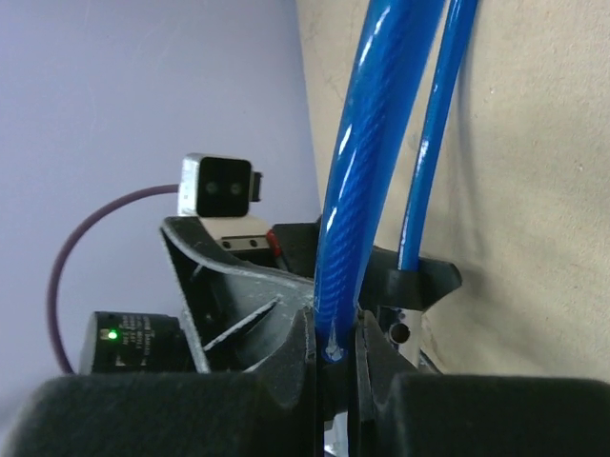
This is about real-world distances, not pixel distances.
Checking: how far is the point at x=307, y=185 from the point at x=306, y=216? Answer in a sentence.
The distance from the point at x=307, y=185 to the point at x=306, y=216 is 5.3 centimeters.
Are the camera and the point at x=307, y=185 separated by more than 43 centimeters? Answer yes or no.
yes
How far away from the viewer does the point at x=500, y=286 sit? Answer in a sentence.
The distance between the lens and the point at x=500, y=286 is 22.1 centimeters.
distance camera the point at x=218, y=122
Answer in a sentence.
In this image, the depth of the point at x=218, y=122 is roughly 62.2 centimeters.
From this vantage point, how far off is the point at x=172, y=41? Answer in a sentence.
In camera coordinates, the point at x=172, y=41 has a depth of 58.0 centimeters.
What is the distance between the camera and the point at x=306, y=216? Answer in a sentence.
Looking through the camera, the point at x=306, y=216 is about 69.0 centimeters away.
